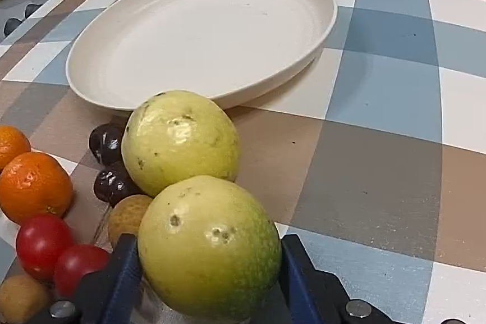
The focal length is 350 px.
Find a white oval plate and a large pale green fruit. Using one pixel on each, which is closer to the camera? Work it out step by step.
White oval plate: pixel (225, 31), depth ≈ 24.5 cm
Large pale green fruit: pixel (209, 244), depth ≈ 9.7 cm
Comparison: 9.7 < 24.5
Closer: large pale green fruit
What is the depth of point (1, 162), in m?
0.183
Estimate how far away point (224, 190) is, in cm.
10.9
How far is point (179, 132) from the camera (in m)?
0.126
